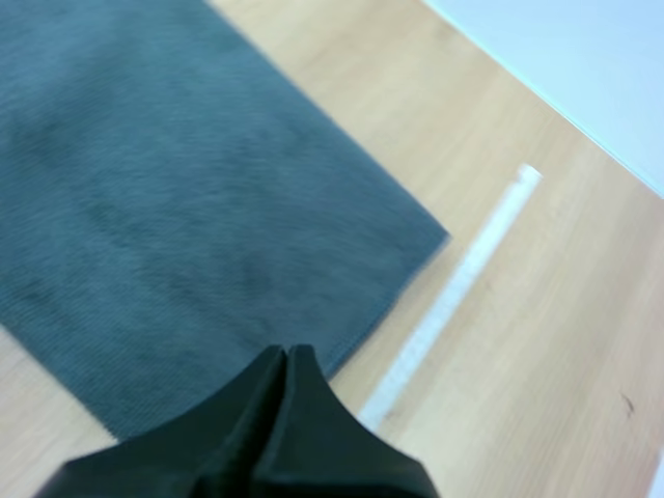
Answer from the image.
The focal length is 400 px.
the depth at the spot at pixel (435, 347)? 22.5 cm
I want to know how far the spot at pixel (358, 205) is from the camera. 21.9 cm
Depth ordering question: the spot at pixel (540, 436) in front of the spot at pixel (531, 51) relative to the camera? Yes
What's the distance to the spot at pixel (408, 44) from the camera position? 28.0 cm
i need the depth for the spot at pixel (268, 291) 20.3 cm
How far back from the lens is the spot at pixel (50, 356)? 17.7 cm
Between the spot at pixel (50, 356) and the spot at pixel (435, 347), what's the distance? 18.9 cm
